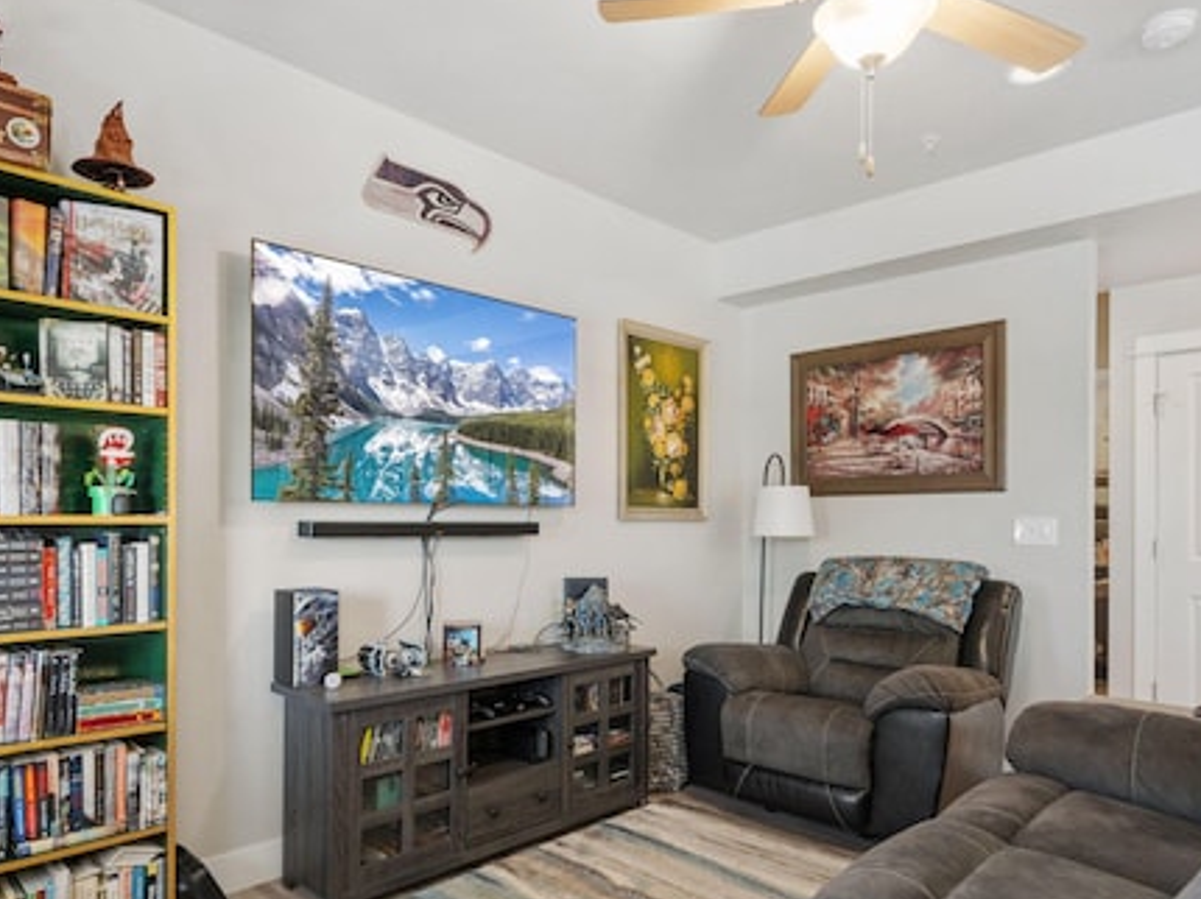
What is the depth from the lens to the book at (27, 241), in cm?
196.3
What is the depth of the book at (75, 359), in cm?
202.7
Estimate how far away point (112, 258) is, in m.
2.074
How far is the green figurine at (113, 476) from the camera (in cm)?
211.3
